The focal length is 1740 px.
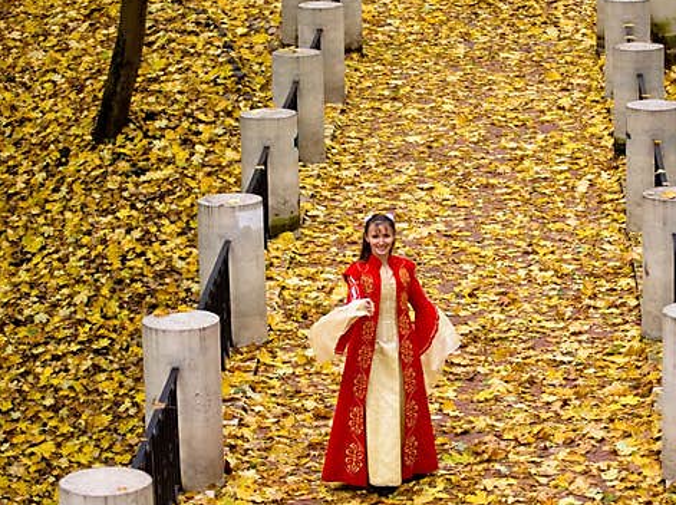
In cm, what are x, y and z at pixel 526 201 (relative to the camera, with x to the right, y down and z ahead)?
(158, -43, 1456)

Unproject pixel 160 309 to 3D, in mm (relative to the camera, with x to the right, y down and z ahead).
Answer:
(-1474, 471, 14426)

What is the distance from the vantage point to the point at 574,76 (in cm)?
1745

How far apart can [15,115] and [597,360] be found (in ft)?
28.1

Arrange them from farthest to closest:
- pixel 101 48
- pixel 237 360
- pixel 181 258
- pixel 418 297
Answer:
pixel 101 48 > pixel 181 258 > pixel 237 360 > pixel 418 297

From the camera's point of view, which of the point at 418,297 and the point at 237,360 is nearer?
the point at 418,297

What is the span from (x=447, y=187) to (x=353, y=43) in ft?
12.6

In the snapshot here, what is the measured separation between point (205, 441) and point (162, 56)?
8.58m

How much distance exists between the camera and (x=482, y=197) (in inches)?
579

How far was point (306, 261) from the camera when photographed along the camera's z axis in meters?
13.8

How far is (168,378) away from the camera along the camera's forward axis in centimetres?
1019

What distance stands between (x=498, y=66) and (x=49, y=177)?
185 inches

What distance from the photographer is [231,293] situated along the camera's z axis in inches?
483

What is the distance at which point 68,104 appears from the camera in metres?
18.1

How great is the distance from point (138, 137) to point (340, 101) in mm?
2004

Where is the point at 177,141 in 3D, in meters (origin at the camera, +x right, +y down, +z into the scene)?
(-1.54, -1.07, 16.79)

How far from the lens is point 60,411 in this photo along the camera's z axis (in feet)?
45.5

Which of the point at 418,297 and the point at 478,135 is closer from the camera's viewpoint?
the point at 418,297

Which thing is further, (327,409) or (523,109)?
(523,109)

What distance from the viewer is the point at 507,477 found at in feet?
33.9

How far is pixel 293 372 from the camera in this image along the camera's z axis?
39.4ft

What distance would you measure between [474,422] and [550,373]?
0.85m

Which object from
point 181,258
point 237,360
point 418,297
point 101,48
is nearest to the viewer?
point 418,297
